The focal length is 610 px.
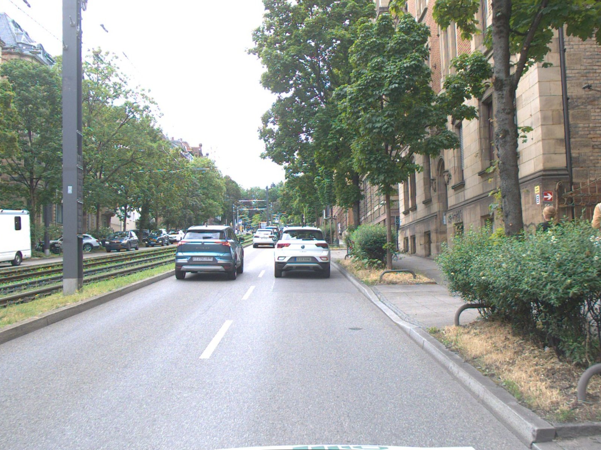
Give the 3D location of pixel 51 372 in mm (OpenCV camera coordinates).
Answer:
(-2705, 1528, 6632)

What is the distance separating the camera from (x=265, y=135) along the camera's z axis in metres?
25.0

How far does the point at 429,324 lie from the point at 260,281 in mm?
9640

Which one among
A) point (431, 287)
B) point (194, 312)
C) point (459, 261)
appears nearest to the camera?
point (459, 261)

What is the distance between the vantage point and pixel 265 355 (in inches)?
291

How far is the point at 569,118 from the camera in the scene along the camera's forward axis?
42.9 ft

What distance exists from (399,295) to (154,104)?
121 ft

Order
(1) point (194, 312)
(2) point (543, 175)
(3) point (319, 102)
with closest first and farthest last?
(1) point (194, 312) → (2) point (543, 175) → (3) point (319, 102)

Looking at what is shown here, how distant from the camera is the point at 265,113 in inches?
964

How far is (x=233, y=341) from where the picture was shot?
8338 millimetres

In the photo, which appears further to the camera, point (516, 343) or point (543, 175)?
point (543, 175)

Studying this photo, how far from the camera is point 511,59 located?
687 centimetres

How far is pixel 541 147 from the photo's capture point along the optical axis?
13.2 meters

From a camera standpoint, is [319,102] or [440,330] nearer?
[440,330]

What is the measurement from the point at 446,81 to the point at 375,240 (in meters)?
4.53

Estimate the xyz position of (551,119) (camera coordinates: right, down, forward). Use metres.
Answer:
(5.45, -2.19, 13.07)

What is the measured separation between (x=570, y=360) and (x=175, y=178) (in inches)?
2590

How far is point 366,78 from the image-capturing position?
1497cm

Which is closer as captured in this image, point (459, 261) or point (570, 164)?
point (459, 261)

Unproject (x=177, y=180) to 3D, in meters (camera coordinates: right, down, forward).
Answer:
(-14.36, -4.91, 70.96)

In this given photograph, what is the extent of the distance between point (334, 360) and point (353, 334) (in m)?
1.84

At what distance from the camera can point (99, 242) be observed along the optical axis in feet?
178

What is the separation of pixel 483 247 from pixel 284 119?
1690 centimetres
